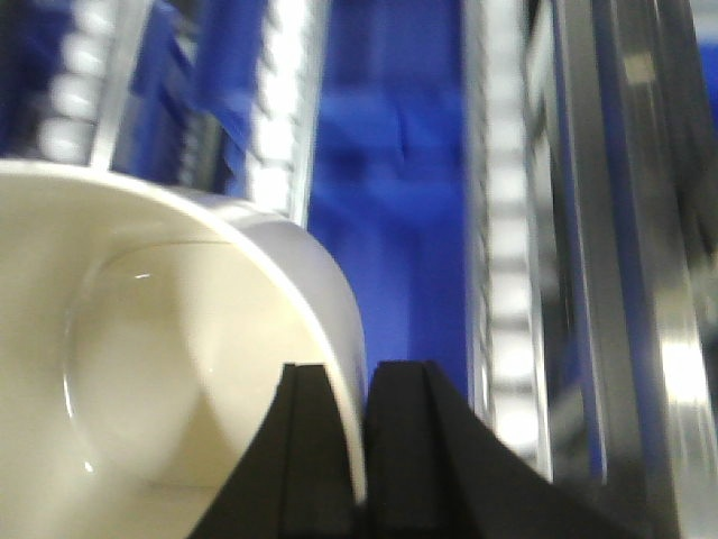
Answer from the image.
Verify: the point at (203, 54) has smaller depth from the camera than the white bin near (169, 336).
Answer: no
Verify: the point at (388, 247) has smaller depth from the camera than the point at (209, 243).
Answer: no
Verify: the point at (416, 217) has smaller depth from the camera than the point at (481, 485).
Answer: no
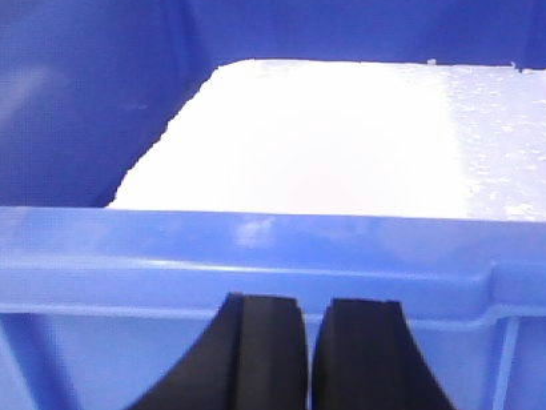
Verify: the blue crate near (282, 261) has smaller depth from the camera than the point at (313, 409).
Answer: no
Verify: the point at (373, 253) has smaller depth from the camera than the point at (465, 57).
Answer: yes
Verify: the point at (65, 254) has smaller depth from the camera than the point at (341, 183).
Answer: yes
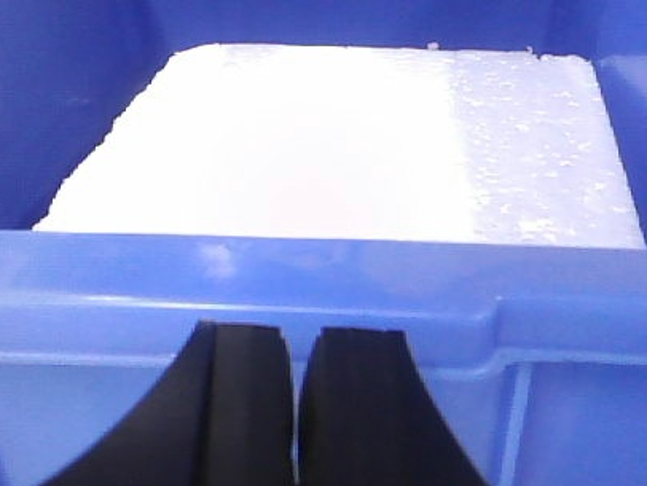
Verify: the point at (223, 395) has smaller depth from the camera than the point at (429, 40).
Answer: yes
Verify: the point at (391, 193) has smaller depth from the camera than the point at (231, 246).
Answer: no
Verify: the point at (450, 258) has smaller depth from the camera than the point at (643, 416).
Answer: yes
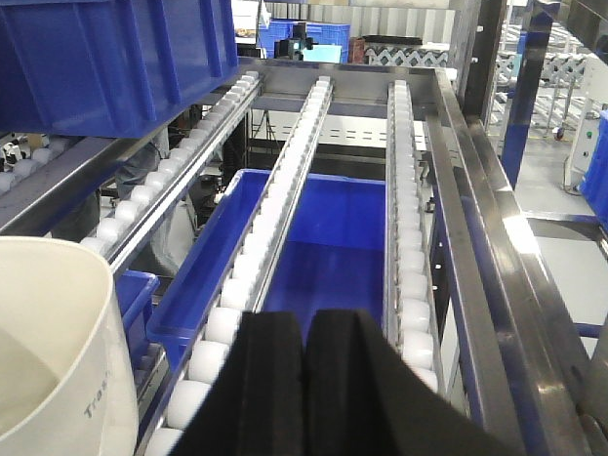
Verify: the point at (568, 344) has smaller depth from the camera than the bin near (40, 337).
Answer: no
Verify: the point at (213, 76) has smaller depth from the camera than the point at (453, 240).
Answer: no
Verify: the point at (203, 21) has smaller depth from the camera than the point at (603, 49).
Answer: no
